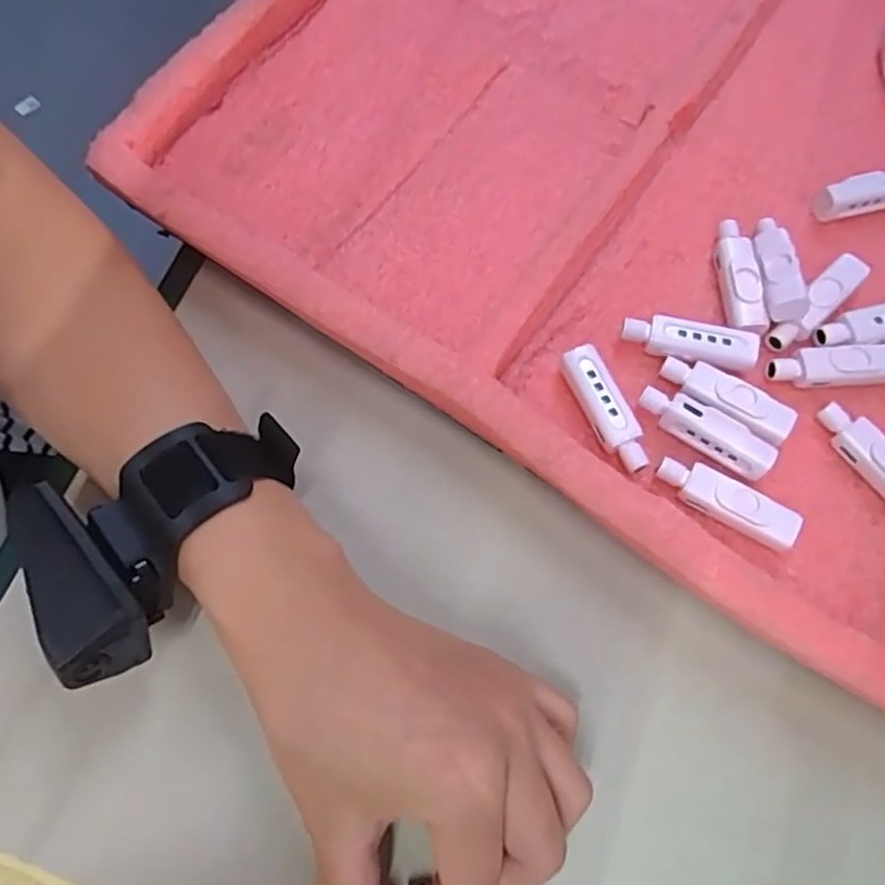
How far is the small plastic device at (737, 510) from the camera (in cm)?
25.7
